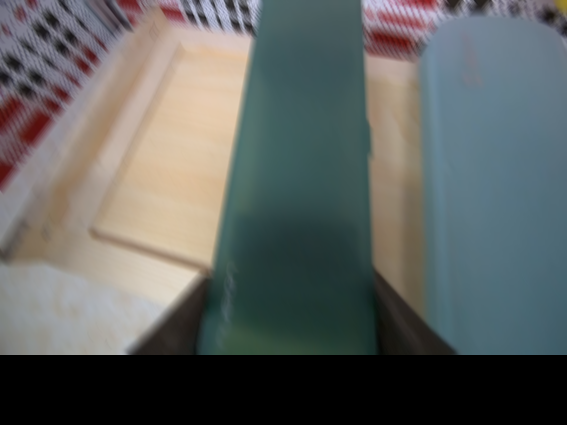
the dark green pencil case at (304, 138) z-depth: 10.4 cm
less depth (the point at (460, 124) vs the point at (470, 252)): The point at (470, 252)
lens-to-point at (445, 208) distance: 10.3 cm
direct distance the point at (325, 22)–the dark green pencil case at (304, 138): 8.0 cm
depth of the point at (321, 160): 10.0 cm
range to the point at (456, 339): 8.6 cm
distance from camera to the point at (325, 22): 12.8 cm
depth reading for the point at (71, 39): 44.9 cm
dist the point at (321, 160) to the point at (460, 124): 9.0 cm
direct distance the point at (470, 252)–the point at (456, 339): 3.6 cm
